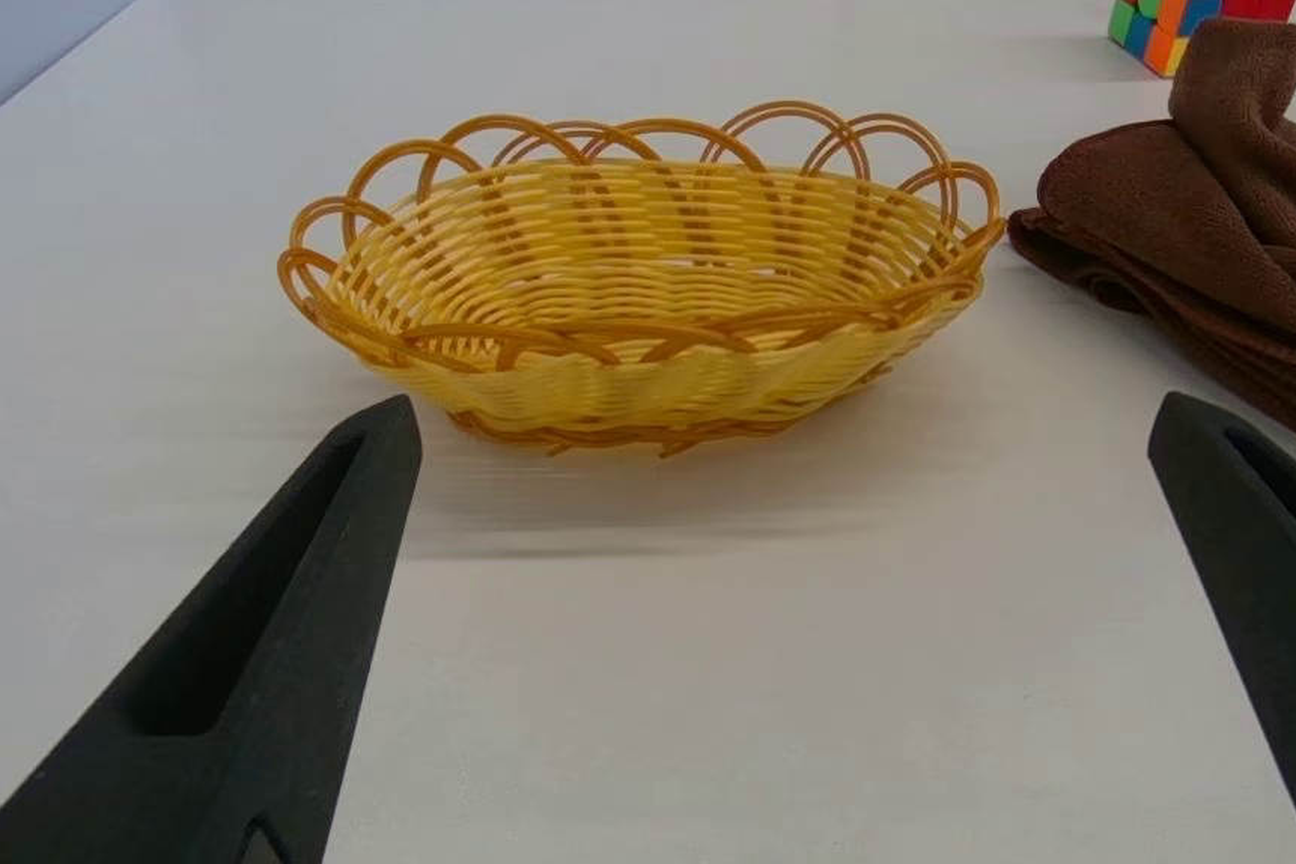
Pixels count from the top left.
What is the real-world size of the basket at (637, 291) at its longest? (Unit: millimeters) Answer in JSON. -> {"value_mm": 168}
If I'm looking through this camera, how far away is the basket at (637, 291)? (Unit: millimeters) Answer in JSON. -> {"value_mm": 297}
